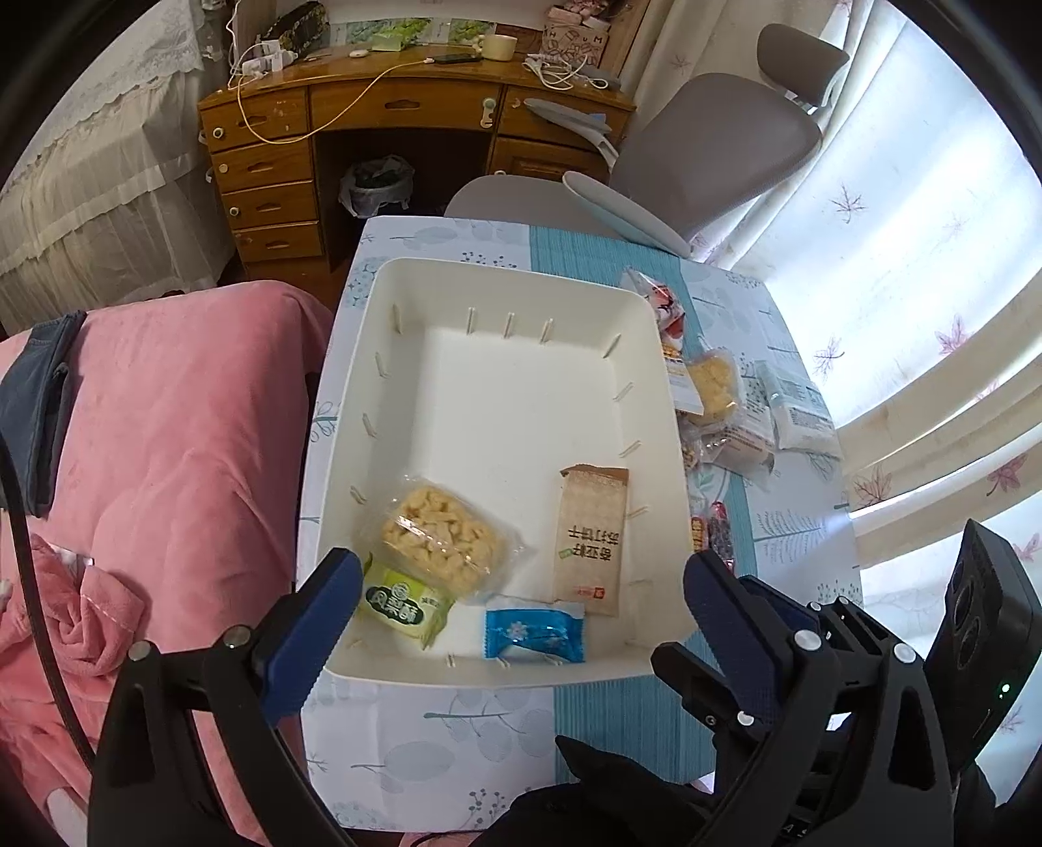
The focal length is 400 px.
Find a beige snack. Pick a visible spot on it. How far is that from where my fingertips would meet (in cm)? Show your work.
Where the fingertips would meet: at (518, 546), depth ~ 13.1 cm
Beige snack: at (450, 548), depth ~ 28.4 cm
Forward = object depth - fingertip depth = 28.4 - 13.1 = 15.3 cm
Right of the fingertips ~ -5.0 cm
Down from the fingertips ~ 4.3 cm
Distance = sqrt(forward**2 + right**2 + down**2) = sqrt(15.3**2 + (-5.0)**2 + 4.3**2) = 16.7 cm
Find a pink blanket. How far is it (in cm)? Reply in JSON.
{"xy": [179, 474], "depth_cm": 38.7}
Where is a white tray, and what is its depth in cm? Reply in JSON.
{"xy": [454, 398], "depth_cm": 36.7}
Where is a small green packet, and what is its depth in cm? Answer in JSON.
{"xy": [407, 604], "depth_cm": 27.0}
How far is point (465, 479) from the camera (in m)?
0.339
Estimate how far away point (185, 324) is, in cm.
46.5
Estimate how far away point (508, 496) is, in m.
0.341
